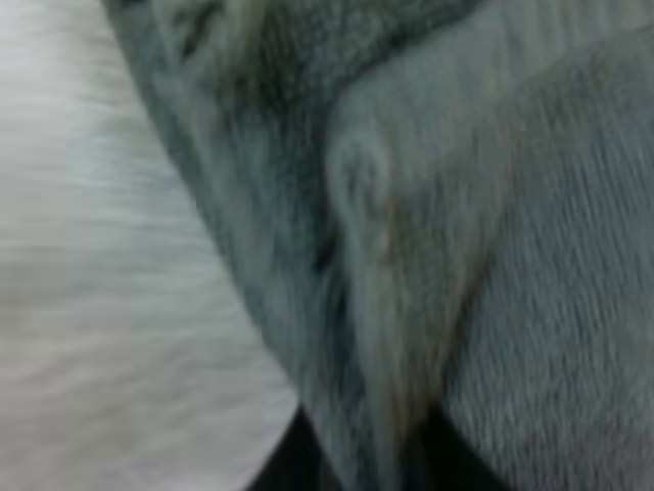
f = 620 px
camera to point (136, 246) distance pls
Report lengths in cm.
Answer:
9.9 cm.
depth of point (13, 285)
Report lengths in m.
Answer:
0.093 m.
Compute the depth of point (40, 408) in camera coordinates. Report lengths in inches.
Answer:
4.0 in.
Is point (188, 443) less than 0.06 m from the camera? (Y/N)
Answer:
N.
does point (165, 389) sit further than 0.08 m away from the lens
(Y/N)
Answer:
Y.
